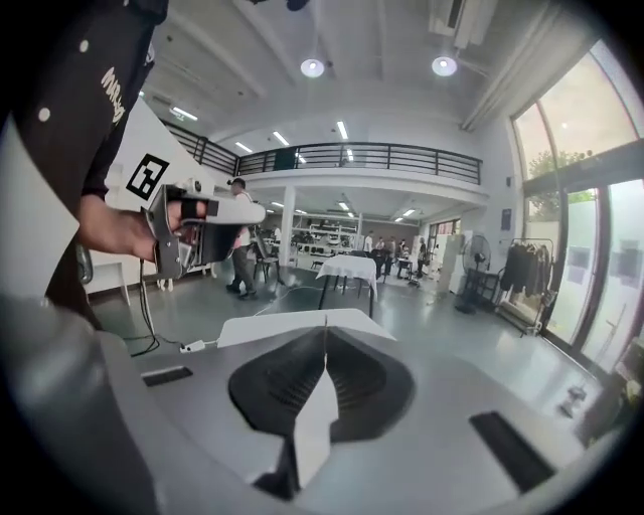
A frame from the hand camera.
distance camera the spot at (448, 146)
Roughly 2.92 m
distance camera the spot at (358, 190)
Roughly 4.12 m
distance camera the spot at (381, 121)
Roughly 3.45 m
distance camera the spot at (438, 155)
Roughly 3.03 m
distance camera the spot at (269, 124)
Roughly 4.56 m
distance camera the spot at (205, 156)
Roughly 3.64 m
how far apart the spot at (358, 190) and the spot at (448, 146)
Roughly 2.89 m
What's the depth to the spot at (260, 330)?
Roughly 0.51 m
